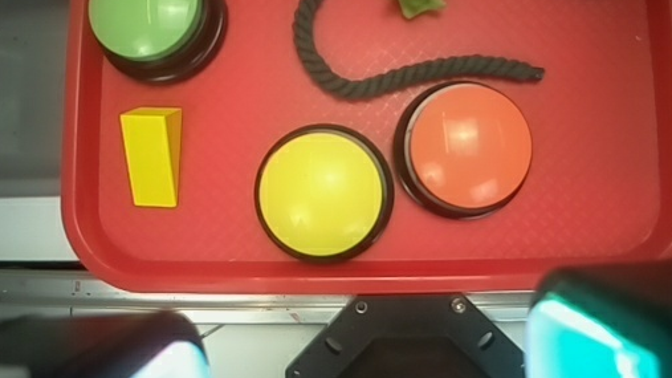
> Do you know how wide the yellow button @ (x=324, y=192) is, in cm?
7.9 cm
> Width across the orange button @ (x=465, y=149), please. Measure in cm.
7.9 cm
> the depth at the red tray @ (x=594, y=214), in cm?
28.4 cm
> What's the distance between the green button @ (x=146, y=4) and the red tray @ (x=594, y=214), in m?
0.308 m
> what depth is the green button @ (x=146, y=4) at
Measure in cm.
25.0 cm
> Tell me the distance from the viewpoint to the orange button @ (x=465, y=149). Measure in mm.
250 mm
